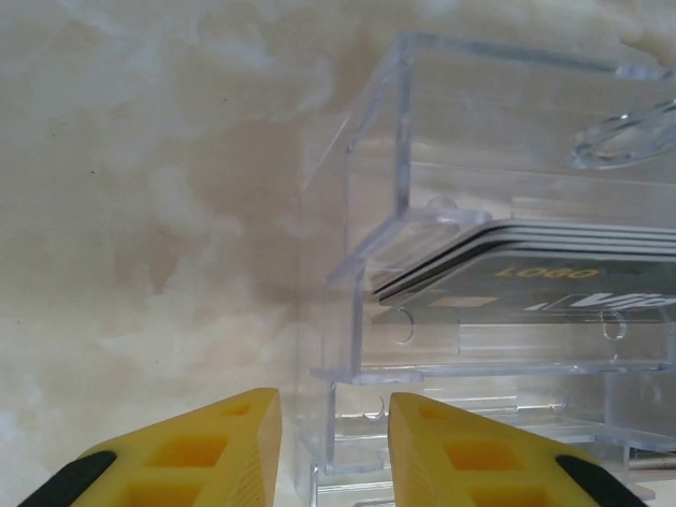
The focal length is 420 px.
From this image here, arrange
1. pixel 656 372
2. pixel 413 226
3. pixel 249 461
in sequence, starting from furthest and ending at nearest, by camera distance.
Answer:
pixel 656 372
pixel 413 226
pixel 249 461

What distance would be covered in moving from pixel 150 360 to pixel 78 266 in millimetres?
37

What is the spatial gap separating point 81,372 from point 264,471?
0.084 meters

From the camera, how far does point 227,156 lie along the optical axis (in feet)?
0.464

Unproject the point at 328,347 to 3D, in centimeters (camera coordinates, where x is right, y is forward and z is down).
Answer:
(-0.3, 12.6, 2.8)

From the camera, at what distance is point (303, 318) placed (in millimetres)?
143

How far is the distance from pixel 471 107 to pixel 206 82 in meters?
0.093

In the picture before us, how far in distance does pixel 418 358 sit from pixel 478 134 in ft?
0.281

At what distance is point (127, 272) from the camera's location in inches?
5.22

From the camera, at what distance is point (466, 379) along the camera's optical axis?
15.3 cm

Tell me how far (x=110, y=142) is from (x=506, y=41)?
15.2 centimetres

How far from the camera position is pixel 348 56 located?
15.2cm

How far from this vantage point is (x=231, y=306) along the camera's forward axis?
139 millimetres

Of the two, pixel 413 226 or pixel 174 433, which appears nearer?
pixel 174 433

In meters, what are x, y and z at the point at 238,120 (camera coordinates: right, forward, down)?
(-0.034, 0.143, -0.045)

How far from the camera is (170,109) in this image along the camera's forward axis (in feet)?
0.454

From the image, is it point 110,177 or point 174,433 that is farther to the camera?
point 110,177

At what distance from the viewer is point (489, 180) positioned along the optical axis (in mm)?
160

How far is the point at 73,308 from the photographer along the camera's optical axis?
5.07 inches

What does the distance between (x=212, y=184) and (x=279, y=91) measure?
40 mm

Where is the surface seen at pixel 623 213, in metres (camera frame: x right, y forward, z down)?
(0.112, 0.165, -0.016)

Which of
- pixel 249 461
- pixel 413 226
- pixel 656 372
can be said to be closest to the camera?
pixel 249 461
